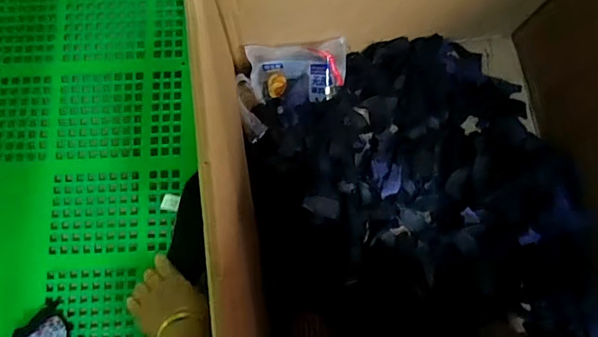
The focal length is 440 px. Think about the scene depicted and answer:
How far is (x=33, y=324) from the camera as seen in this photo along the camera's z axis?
568 millimetres

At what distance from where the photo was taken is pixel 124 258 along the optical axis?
632mm

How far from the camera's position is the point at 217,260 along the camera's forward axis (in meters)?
0.363

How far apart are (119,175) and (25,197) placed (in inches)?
5.43

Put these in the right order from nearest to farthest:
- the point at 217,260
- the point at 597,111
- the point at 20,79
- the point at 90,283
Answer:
the point at 217,260, the point at 597,111, the point at 90,283, the point at 20,79

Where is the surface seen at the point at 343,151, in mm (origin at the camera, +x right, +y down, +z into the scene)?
(67, -26, 663)

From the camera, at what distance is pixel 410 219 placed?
651mm

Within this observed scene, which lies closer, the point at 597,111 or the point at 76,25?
the point at 597,111

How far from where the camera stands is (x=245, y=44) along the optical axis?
24.10 inches

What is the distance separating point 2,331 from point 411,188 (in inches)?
24.15

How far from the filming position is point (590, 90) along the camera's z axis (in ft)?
1.838

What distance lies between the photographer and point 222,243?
37.3 cm

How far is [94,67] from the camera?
70.2cm

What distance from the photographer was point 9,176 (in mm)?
658

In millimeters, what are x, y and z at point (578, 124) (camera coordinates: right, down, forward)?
(370, -59, 585)

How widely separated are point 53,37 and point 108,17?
9.4 cm

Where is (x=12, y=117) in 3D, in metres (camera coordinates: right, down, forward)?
(-0.441, -0.078, 0.681)

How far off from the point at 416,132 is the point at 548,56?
20.6 centimetres

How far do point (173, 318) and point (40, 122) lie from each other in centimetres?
40.1

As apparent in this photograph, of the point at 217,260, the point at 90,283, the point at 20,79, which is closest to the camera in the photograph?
the point at 217,260

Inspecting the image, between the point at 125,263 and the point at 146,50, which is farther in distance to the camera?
the point at 146,50

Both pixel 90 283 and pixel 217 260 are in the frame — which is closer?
pixel 217 260

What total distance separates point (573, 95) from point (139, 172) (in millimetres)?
616
